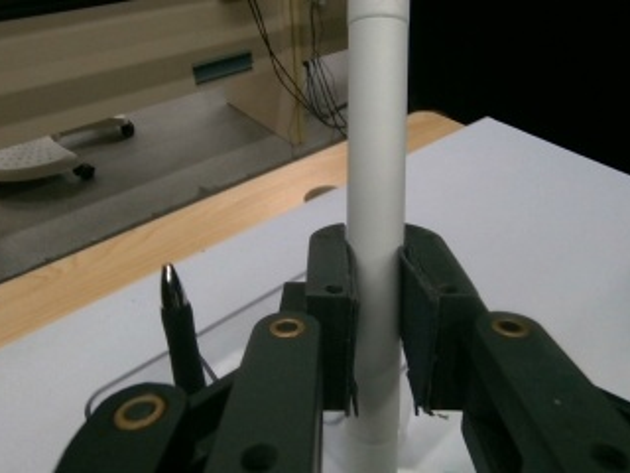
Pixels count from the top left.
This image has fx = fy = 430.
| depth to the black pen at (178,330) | 6.4 inches |
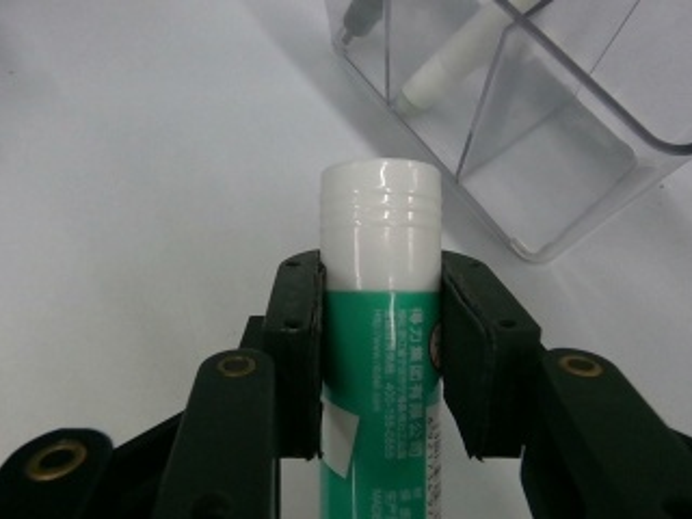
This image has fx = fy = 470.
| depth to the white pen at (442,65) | 5.2 inches |
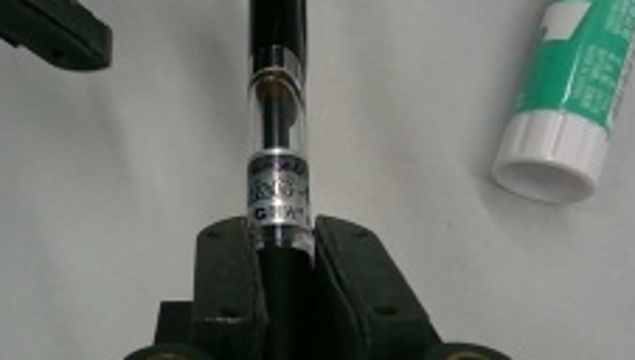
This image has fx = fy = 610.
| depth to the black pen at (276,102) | 4.0 inches |
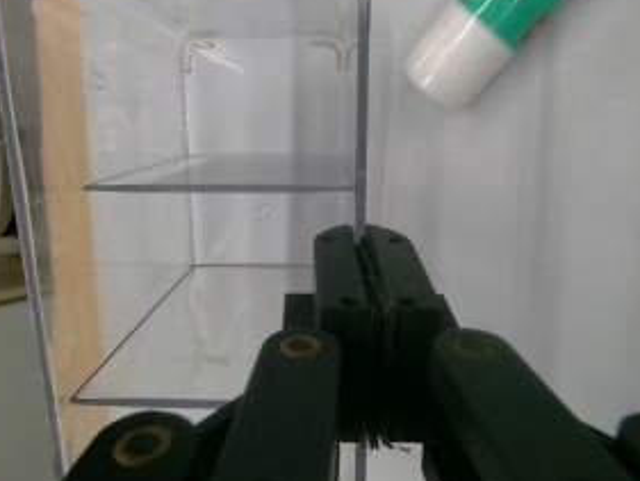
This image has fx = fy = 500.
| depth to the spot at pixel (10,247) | 67.7 inches |
